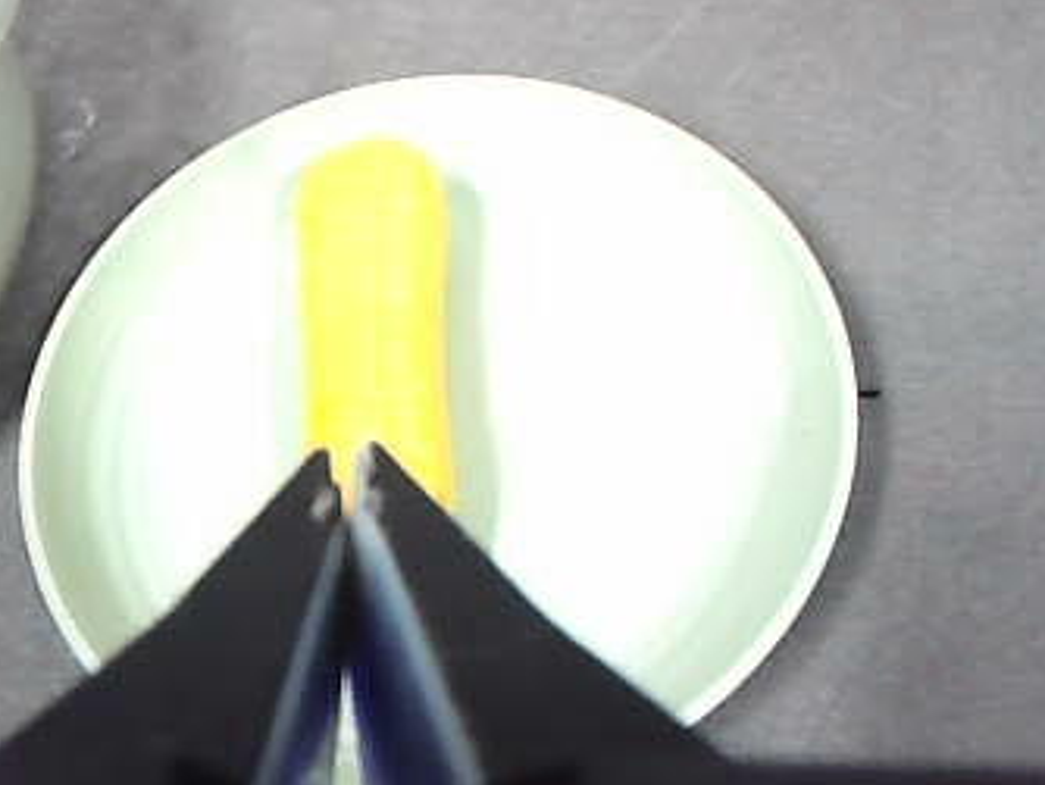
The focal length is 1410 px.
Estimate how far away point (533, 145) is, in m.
0.394
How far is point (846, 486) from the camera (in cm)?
30.7
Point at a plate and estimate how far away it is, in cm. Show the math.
Location: (649, 339)
Opposite edges: (45, 348), (855, 423)
Apparent size = sqrt((855 - 45)^2 + (423 - 348)^2) = 813 px
True size: about 19.9 cm
Distance from the camera = focal length * true size / apparent size = 1410 * 19.9 / 813 = 34.5 cm
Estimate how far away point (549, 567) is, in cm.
33.0
